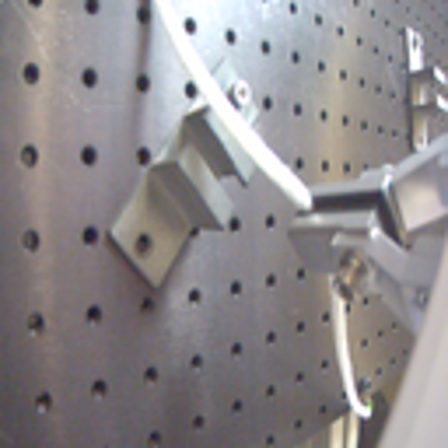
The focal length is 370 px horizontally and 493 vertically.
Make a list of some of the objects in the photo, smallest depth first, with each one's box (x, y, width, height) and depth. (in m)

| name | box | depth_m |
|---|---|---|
| gray metal bracket | [108, 63, 151, 224] | 0.158 |
| gray metal bracket | [406, 28, 42, 122] | 0.302 |

